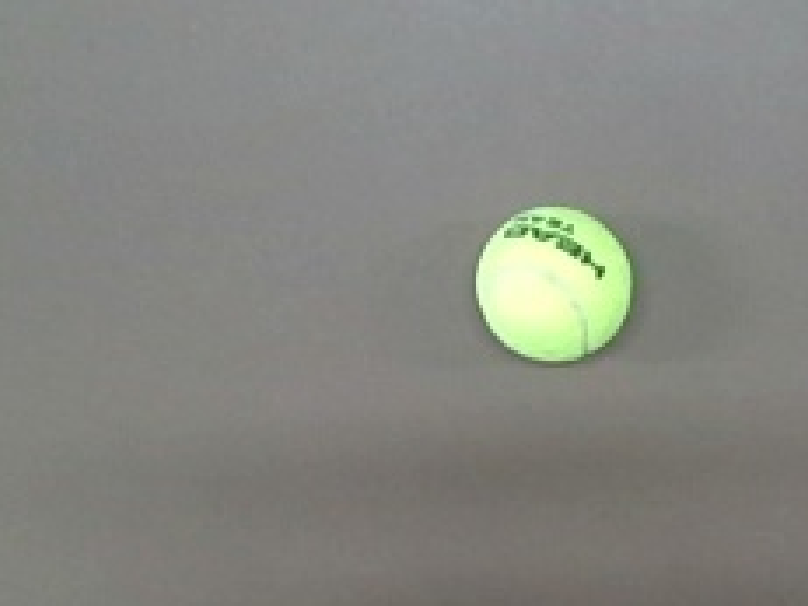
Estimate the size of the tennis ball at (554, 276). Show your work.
Physical size: about 6.5 cm
Edges: (554, 208), (554, 362)
Size in the image = 362 - 208 = 154 px
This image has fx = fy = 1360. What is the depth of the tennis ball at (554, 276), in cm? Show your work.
Distance from the camera = focal length * physical size / size in the image = 1360 * 6.5 / 154 = 57.4 cm
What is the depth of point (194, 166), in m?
0.606
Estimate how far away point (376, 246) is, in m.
0.612
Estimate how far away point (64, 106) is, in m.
0.601
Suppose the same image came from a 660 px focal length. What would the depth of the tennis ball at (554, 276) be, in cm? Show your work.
Distance from the camera = focal length * physical size / size in the image = 660 * 6.5 / 154 = 27.9 cm
